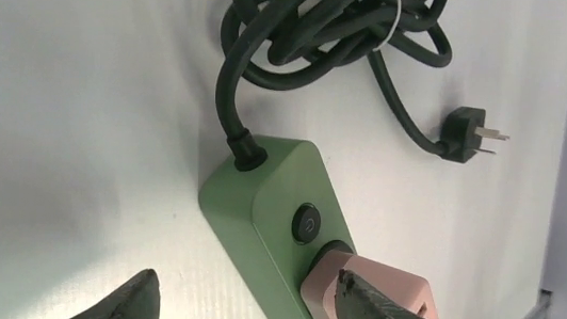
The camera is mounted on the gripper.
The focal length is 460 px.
[request] Suppose the green power strip is pushed on its right side, camera view. Does it slide toward the plug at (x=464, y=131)?
[reply] no
[request] After img = np.flipud(img), which side of the green power strip is the plug on, right or left?
[reply] right
[request] Reading the picture as a north-up map, is the plug further south than the green power strip?
[reply] no
